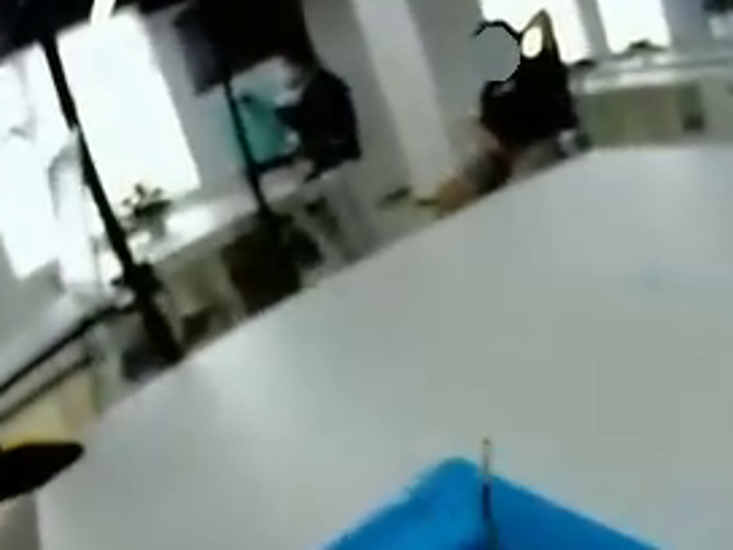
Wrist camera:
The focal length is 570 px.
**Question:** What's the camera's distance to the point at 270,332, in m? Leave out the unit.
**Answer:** 0.715

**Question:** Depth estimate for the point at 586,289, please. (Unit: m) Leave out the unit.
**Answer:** 0.517

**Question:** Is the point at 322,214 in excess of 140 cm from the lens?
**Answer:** yes

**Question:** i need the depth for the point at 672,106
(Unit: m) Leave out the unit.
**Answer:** 2.873

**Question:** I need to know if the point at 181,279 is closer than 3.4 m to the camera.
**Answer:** yes

